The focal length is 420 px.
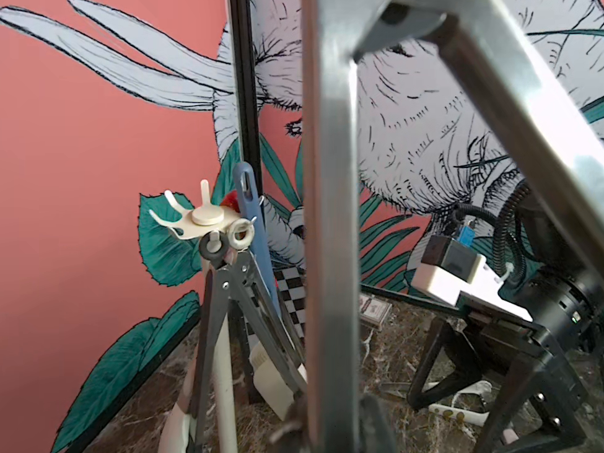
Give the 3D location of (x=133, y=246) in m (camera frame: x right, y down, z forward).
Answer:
(-0.279, 0.027, 0.723)

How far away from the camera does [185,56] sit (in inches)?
28.81

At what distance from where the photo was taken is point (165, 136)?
2.406ft

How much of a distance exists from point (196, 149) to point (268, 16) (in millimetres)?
287

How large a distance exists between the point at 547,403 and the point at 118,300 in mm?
631

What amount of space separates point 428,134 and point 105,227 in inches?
22.49

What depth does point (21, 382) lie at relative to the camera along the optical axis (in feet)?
1.944

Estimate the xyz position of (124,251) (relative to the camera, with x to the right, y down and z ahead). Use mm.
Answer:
(-287, 33, 707)

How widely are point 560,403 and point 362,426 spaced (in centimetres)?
27.1

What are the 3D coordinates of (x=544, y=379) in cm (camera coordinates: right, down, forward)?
(16.4, 9.5, 28.2)

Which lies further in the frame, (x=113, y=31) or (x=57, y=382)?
(x=57, y=382)

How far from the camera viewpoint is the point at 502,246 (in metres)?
0.346

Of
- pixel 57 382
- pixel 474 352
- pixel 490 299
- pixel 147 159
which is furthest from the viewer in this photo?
pixel 147 159

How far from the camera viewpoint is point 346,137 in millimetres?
69

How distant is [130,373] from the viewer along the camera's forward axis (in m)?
0.771

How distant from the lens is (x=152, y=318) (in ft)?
2.608

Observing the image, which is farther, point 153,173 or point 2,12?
point 153,173

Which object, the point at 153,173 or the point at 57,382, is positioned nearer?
the point at 57,382

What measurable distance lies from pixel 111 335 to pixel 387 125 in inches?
23.31

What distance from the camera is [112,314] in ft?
2.329

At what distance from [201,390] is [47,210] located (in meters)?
0.364

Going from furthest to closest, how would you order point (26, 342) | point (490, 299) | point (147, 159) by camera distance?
point (147, 159) → point (26, 342) → point (490, 299)

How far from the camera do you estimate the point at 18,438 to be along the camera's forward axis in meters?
0.604
